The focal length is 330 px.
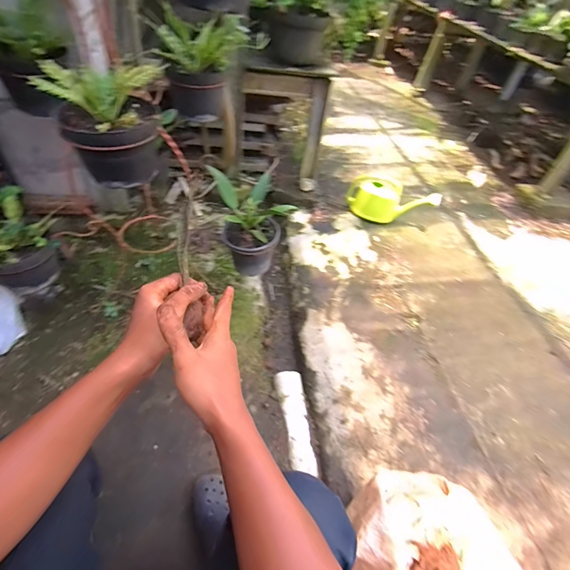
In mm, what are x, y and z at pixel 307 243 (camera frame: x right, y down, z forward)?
(96, -182, 1437)

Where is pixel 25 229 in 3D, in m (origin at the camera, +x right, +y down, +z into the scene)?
(-0.611, -0.132, 0.778)

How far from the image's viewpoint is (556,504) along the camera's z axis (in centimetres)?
83.8

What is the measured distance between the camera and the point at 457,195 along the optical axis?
1821 millimetres

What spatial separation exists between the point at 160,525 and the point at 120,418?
0.285 metres

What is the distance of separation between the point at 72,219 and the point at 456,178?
202.1 cm

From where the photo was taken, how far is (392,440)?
3.013 ft

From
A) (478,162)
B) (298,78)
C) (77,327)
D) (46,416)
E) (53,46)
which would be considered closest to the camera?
(46,416)

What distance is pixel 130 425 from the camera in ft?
2.936

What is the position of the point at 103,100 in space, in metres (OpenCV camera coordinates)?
(-0.333, -0.339, 0.607)

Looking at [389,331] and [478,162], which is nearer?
[389,331]

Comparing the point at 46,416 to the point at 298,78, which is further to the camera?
the point at 298,78

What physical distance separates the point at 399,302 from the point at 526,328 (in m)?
0.461

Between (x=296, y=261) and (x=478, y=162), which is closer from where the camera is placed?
(x=296, y=261)

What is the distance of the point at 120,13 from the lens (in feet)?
3.514

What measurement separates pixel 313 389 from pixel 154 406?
1.515 ft

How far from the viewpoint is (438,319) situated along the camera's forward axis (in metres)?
1.213

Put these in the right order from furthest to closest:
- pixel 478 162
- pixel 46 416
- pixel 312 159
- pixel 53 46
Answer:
pixel 478 162 > pixel 312 159 > pixel 53 46 > pixel 46 416

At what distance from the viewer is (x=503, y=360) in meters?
1.129

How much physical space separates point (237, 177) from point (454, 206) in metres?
1.140

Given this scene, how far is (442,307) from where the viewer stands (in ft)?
4.115

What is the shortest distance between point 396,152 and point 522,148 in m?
0.952

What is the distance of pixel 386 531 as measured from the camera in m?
0.636
